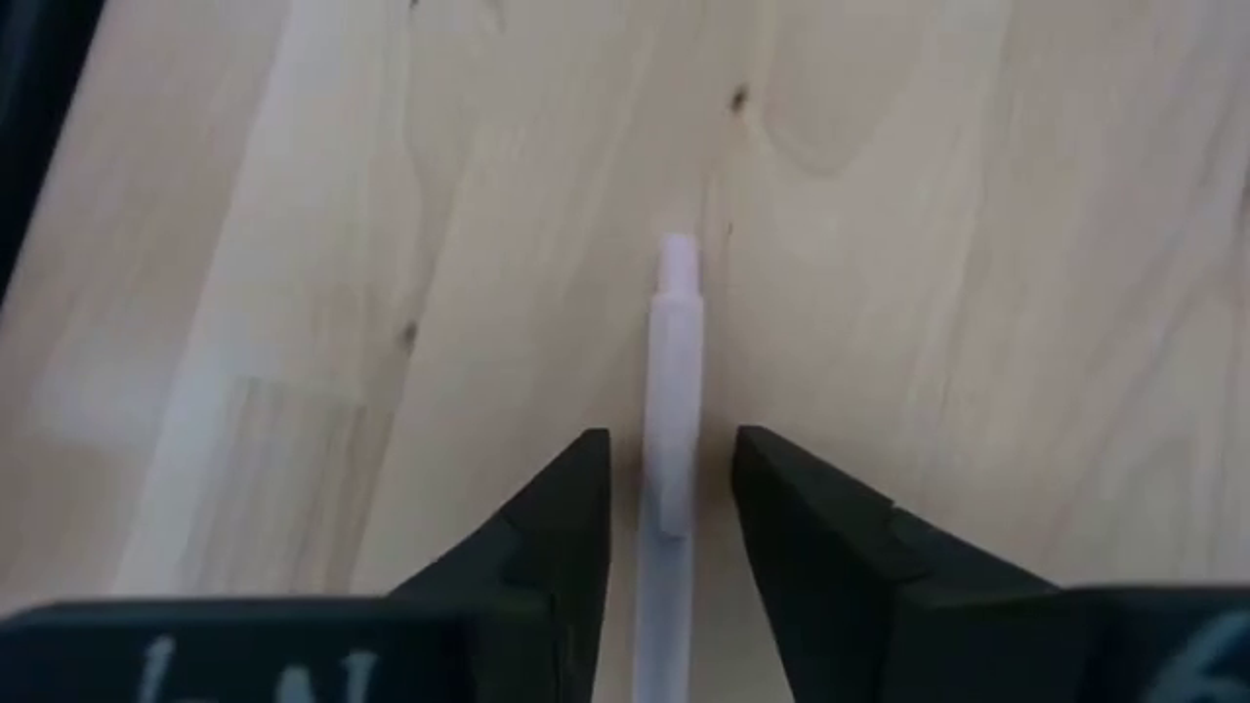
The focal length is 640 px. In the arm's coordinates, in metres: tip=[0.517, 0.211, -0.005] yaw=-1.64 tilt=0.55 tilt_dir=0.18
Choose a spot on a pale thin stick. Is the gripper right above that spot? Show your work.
Pale thin stick: pixel (674, 383)
Spot straight below the gripper: (685, 460)
Error right in the picture ≈ -0.001 m
Error up in the picture ≈ 0.013 m
Picture right, in the arm's axes = (cos(yaw), sin(yaw)) = (cos(-1.64), sin(-1.64)) = (-0.069, -0.998)
Picture up, in the arm's axes = (-sin(yaw), cos(yaw)) = (0.998, -0.069)
Move = error right × picture right + error up × picture up = -0.001 × (-0.069, -0.998) + 0.013 × (0.998, -0.069) = (0.013, 0.000) m
Goal = tip + move = (0.517, 0.211) + (0.013, 0.000) = (0.530, 0.211) m
Length of the move = √(0.013² + 0.000²) = 0.013 m
Lined up (within 0.02 m)? 0.013 < 0.02, so yes
